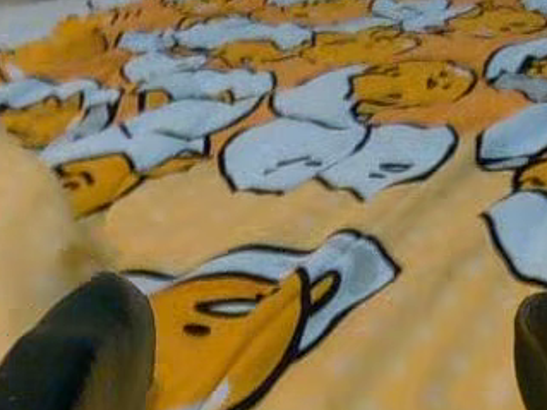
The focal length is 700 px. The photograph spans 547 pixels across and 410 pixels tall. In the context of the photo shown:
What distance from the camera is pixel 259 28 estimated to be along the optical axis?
0.878 meters

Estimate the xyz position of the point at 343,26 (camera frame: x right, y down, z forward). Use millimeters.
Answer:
(85, -214, 859)

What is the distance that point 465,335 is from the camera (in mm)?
303

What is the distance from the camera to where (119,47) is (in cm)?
85.6

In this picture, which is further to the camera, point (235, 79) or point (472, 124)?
point (235, 79)

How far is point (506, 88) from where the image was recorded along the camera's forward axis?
0.597m

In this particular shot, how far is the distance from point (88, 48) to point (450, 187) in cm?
54.7

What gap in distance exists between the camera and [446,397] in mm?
272

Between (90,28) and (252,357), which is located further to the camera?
(90,28)

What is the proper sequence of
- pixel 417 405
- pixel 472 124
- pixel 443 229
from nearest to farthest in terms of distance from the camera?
pixel 417 405, pixel 443 229, pixel 472 124

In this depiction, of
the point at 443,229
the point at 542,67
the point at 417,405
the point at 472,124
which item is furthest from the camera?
the point at 542,67

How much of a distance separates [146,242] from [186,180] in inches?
3.45

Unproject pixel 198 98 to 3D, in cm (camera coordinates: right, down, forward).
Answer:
(-6.9, -9.5, 64.3)

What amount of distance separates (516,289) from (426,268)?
4.4cm

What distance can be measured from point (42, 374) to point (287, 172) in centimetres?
40.7

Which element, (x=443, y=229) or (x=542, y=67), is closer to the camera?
(x=443, y=229)

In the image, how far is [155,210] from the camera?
442 mm

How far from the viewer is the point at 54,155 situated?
1.774ft

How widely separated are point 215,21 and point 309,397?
0.738 m

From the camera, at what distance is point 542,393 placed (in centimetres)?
9.6

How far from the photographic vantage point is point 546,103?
1.725ft

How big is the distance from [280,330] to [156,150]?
0.849 ft

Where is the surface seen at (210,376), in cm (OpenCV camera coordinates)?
(-2.7, 7.2, 29.0)
